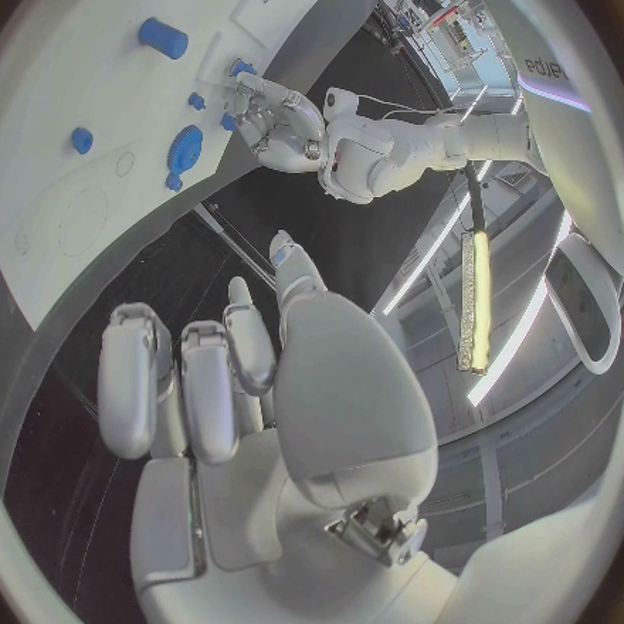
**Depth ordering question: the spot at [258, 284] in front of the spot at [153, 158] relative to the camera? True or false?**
false

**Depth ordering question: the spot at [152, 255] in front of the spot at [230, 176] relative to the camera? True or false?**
false

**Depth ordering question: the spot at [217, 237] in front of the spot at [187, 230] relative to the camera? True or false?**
false

